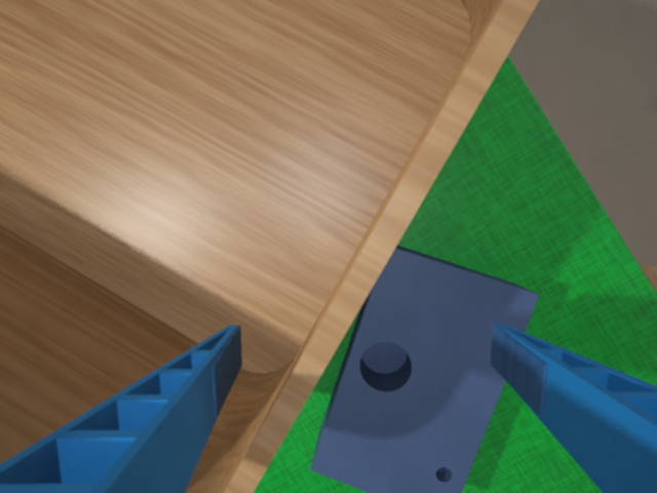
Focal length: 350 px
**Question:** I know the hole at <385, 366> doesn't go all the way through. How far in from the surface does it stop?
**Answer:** 2.2 cm.

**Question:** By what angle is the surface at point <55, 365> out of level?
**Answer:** 90°.

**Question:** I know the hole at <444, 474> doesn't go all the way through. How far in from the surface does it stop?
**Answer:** 0.8 cm.

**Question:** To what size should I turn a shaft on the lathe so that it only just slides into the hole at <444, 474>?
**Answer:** 0.8 cm.

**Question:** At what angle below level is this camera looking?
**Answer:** 82°.

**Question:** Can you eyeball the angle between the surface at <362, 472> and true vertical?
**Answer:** 90°.

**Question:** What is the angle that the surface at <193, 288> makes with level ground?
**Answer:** 0°.

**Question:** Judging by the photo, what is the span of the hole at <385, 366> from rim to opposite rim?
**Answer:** 2.7 cm.

